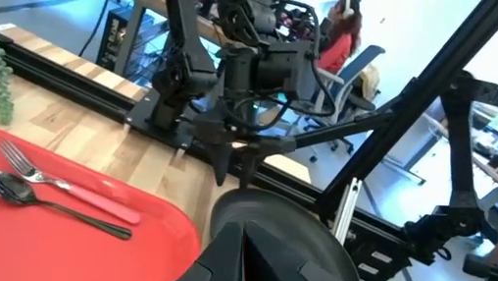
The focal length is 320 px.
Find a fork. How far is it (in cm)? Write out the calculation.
Pixel: (30, 173)
Opposite edges: (0, 150), (134, 224)
Span in the image = √((134 - 0)² + (224 - 150)²) = 153 px
Physical span ≈ 18.9 cm
Distance from the camera = focal length × physical span / span in the image = 320 × 18.9 / 153 = 39.5 cm
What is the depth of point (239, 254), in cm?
7.9
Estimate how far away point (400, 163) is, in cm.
376.1
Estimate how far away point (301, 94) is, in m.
0.405
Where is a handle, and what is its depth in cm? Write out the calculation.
Pixel: (101, 201)
Opposite edges: (68, 185), (139, 220)
Span in the image = √((139 - 68)² + (220 - 185)²) = 79 px
Physical span ≈ 10.1 cm
Distance from the camera = focal length × physical span / span in the image = 320 × 10.1 / 79 = 40.9 cm
